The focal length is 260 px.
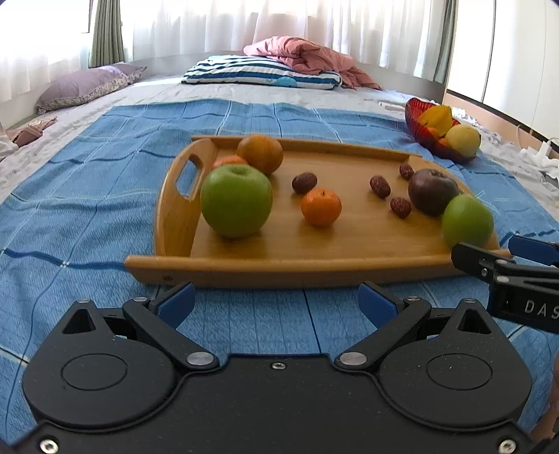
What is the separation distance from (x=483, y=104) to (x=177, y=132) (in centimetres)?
157.7

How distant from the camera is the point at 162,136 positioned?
37.2 cm

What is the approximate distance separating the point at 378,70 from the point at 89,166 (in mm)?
1757

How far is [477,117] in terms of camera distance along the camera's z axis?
3.629ft

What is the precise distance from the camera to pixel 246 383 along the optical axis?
5.2 cm

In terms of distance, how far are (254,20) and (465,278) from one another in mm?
1674

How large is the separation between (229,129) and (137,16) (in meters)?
1.52

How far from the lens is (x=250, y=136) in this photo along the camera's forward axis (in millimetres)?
282

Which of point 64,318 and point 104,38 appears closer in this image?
point 64,318

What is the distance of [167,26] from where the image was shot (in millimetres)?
1176

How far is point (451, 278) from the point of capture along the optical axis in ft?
0.66

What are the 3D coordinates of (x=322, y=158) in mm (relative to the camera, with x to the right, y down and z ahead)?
(63, -89, 364)

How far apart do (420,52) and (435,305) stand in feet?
6.31

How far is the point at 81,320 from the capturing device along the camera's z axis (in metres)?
0.07

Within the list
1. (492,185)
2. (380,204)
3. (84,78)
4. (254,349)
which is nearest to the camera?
(254,349)

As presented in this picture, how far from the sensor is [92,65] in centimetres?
102.7

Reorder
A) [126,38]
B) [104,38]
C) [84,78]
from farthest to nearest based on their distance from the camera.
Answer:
[126,38] > [104,38] > [84,78]

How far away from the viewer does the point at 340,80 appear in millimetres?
1033

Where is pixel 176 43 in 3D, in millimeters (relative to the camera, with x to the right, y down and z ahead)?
(-635, -1099, 1254)

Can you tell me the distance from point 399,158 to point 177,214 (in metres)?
0.35

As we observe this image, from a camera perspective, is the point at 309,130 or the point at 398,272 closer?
the point at 398,272

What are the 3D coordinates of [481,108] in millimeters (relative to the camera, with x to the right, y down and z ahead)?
(1172, -642, 1058)

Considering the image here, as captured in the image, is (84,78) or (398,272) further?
(84,78)
